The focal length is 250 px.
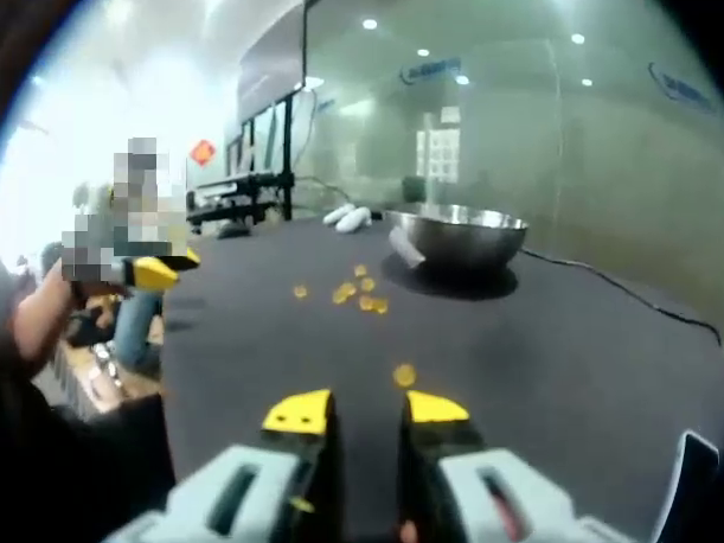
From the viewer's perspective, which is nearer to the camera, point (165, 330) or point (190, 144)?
point (165, 330)

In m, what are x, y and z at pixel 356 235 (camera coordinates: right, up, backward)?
(-0.014, 0.083, -0.566)

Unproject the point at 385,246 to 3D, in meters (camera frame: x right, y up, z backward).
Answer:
(0.045, 0.049, -0.475)

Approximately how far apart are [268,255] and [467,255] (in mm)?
335

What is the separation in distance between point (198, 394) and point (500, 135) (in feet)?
2.425

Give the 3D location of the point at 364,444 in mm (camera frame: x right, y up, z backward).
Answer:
(1, -92, -110)

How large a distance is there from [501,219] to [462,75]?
0.524m

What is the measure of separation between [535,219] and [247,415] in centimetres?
65.5

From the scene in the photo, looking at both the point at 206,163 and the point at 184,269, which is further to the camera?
the point at 206,163

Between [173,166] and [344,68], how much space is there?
320.0 cm

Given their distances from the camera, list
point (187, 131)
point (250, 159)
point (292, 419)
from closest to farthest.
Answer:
point (292, 419)
point (250, 159)
point (187, 131)

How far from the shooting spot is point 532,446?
0.296 feet

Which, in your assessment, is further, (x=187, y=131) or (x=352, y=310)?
(x=187, y=131)

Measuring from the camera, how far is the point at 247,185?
741mm

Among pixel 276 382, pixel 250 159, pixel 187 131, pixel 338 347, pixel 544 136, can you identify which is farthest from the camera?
pixel 187 131

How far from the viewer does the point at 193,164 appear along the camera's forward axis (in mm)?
2756

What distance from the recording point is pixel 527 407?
0.390 feet

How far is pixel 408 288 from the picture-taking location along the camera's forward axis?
0.973ft

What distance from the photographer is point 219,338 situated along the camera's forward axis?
0.638 feet

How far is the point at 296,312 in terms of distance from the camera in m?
0.243

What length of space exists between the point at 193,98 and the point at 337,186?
3301 millimetres

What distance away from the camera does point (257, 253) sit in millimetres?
439

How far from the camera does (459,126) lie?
58.6 cm
